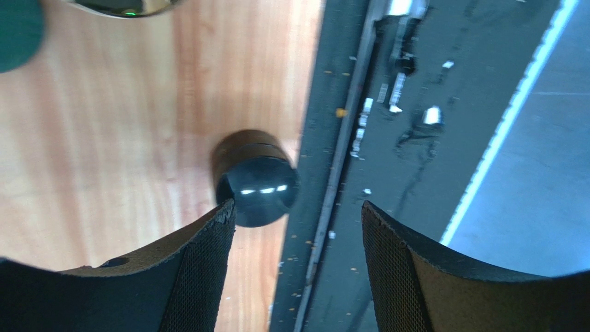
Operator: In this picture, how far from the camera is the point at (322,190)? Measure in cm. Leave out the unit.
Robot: 23.2
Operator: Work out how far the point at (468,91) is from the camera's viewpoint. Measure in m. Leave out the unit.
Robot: 0.196
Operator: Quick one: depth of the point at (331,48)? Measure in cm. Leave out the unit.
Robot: 17.7
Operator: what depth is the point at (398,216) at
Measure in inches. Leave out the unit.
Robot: 9.5
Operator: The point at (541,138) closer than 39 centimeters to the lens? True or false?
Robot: true
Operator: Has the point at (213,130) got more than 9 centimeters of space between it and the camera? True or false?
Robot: true
